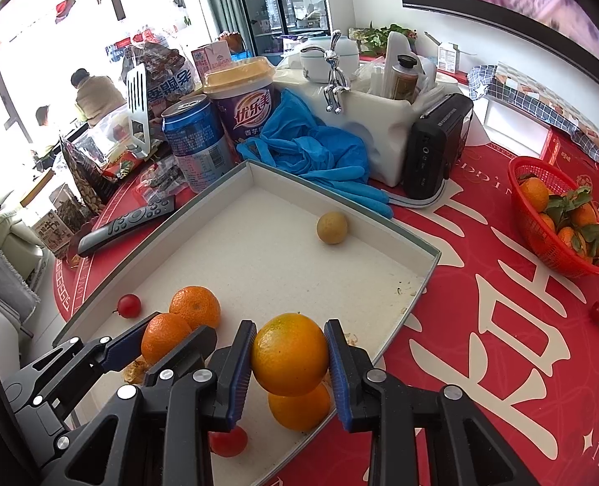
The depth of pixel (141, 324) is 0.132 metres.
Between pixel (462, 89) and pixel (256, 235), the one that lies farther from the camera is pixel (462, 89).
distance from pixel (462, 89) to pixel (491, 154) is roughly 1.189 metres
